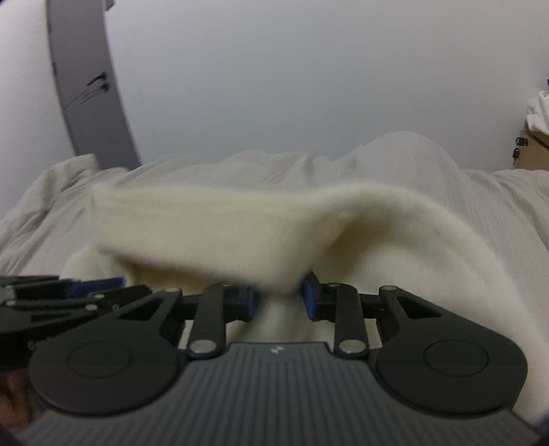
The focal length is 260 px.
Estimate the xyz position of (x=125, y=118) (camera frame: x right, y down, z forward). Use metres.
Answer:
(-0.874, -0.559, 1.159)

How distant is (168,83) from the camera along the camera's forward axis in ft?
3.111

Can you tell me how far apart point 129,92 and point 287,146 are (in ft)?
3.006

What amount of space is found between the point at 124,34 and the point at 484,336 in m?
1.519

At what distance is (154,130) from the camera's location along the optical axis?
1.132m

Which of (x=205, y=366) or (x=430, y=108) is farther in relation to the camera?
(x=430, y=108)

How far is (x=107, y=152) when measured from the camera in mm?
1392

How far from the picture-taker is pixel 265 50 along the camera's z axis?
2.427 feet

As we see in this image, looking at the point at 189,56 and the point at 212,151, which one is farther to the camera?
the point at 212,151

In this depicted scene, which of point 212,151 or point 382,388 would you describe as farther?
point 212,151

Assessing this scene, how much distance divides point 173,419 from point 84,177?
81.7 centimetres

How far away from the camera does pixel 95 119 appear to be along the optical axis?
1267 mm

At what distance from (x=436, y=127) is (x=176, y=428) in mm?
873

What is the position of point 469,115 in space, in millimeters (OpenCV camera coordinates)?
(580, -320, 593)

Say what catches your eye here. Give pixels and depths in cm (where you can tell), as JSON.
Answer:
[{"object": "sweater", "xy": [223, 220]}, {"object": "grey door", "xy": [86, 86], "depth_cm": 114.3}]

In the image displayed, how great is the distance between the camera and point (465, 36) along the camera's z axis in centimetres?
46.1

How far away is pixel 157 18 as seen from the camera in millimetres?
769

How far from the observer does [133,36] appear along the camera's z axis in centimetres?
85.3
